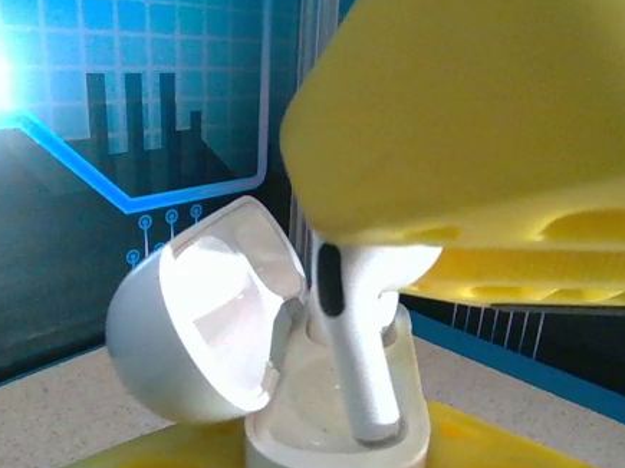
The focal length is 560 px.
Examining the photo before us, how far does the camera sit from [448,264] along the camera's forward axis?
0.249ft

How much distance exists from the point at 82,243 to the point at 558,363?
21.91 inches

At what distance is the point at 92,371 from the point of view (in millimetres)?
586

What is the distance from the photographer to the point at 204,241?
0.069 m

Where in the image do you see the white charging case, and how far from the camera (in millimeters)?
(334, 467), 55 millimeters

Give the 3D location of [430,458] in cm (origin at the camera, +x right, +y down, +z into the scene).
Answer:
(1.4, 2.6, 6.5)

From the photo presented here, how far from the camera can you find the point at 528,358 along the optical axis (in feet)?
2.195

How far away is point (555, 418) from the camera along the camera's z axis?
0.545 meters

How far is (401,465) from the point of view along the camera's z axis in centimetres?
5.6

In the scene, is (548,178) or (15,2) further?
(15,2)

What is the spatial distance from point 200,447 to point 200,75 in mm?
648

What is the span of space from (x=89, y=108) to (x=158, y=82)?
86 mm

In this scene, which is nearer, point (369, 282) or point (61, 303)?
point (369, 282)

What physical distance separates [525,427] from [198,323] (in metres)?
0.547

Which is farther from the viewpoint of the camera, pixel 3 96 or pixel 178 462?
pixel 3 96

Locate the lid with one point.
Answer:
(204, 317)

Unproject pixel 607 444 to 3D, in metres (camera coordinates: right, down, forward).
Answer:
(0.275, 0.196, 0.512)

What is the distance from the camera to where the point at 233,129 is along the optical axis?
2.386ft

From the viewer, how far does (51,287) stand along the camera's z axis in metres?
0.598
